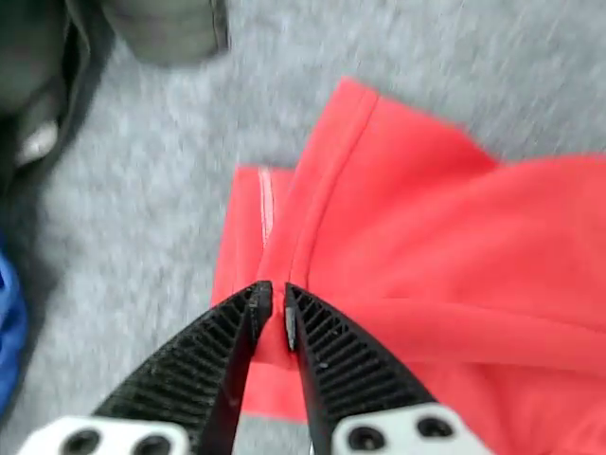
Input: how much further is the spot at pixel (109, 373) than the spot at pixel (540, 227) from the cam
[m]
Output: Along the optical axis, the spot at pixel (109, 373) is offset behind the spot at pixel (540, 227) by 0.066 m.
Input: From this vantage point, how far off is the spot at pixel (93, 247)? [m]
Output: From where the picture was taken, the spot at pixel (93, 247) is about 0.222 m away.
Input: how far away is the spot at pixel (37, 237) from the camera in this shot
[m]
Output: The camera sees the spot at pixel (37, 237) at a depth of 0.224 m.
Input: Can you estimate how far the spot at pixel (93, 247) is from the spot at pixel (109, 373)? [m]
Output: The distance separating the spot at pixel (109, 373) and the spot at pixel (93, 247) is roughly 0.072 m.
